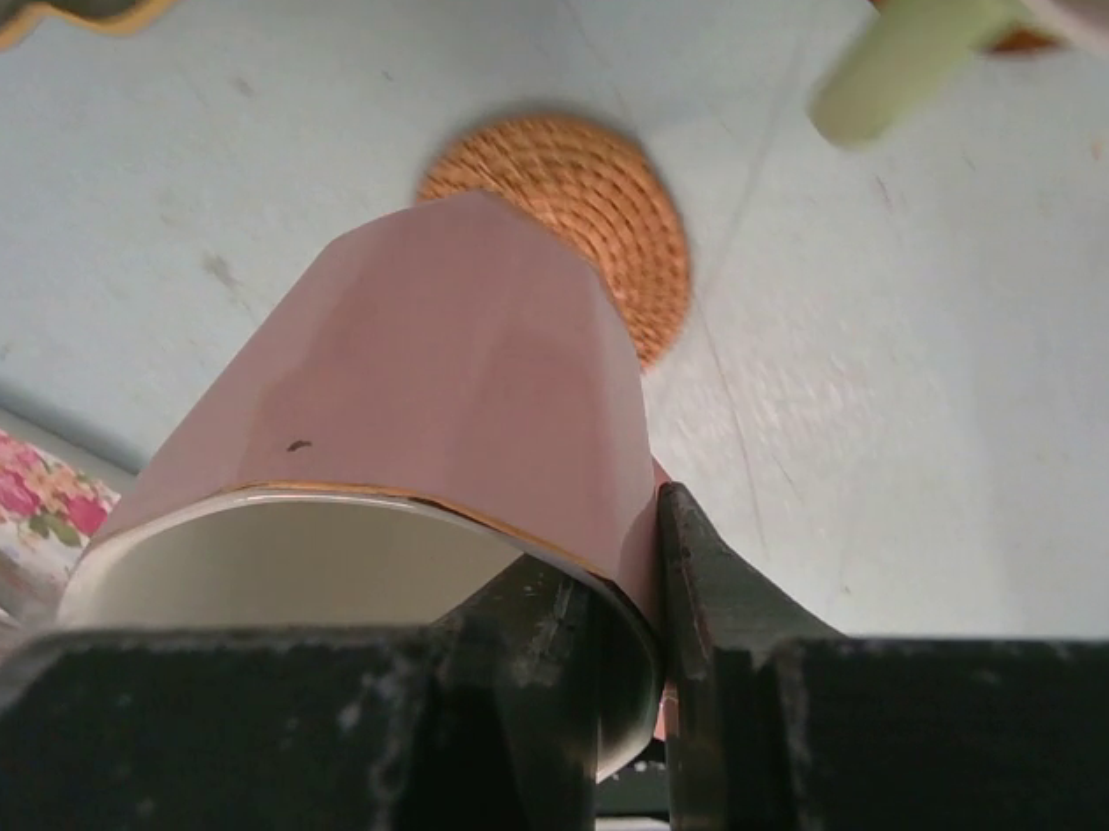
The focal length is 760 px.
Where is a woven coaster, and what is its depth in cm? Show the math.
Pixel: (586, 199)
Opposite edges: (472, 130), (691, 292)
Size in pixels = sqrt((691 - 472)**2 + (292 - 130)**2) = 272 px
Real size ~ 8.8 cm
Depth = focal length * real size / size in pixels = 760 * 8.8 / 272 = 24.6 cm
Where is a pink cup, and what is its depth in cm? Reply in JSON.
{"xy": [427, 376], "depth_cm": 10.0}
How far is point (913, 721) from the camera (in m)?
0.032
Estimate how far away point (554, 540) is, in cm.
9.0
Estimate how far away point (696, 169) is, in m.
0.238
